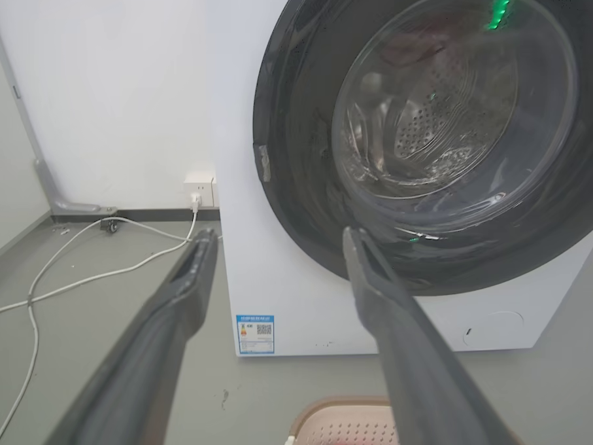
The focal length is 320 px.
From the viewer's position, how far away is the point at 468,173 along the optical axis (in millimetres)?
495

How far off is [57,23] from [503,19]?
3.523ft

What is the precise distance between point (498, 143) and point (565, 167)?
89 millimetres

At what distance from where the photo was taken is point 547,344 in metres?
0.723

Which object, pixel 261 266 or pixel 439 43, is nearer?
pixel 439 43

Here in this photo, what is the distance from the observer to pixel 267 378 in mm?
648

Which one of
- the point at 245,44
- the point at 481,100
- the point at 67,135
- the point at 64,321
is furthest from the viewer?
the point at 67,135

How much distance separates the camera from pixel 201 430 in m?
0.562

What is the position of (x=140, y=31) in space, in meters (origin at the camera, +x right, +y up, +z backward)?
(-0.432, 0.531, -0.858)

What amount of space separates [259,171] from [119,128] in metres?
0.830

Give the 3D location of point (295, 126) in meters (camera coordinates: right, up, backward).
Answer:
(-0.002, 0.116, -0.386)

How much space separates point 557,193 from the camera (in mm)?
441

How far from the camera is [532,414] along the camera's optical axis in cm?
58.8

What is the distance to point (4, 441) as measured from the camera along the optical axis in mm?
534

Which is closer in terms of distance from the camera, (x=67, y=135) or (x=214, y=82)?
(x=214, y=82)

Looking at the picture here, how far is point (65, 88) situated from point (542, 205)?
1.213 meters

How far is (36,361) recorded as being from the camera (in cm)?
68.0

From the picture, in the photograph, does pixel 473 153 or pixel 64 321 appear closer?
pixel 473 153

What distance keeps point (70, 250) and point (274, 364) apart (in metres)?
0.816

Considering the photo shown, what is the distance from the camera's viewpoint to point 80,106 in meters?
0.962

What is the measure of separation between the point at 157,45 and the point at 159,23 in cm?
5.8

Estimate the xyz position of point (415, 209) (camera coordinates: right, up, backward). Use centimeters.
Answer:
(18.4, 2.0, -50.5)

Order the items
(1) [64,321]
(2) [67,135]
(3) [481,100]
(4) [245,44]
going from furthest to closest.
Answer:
(2) [67,135] → (1) [64,321] → (3) [481,100] → (4) [245,44]
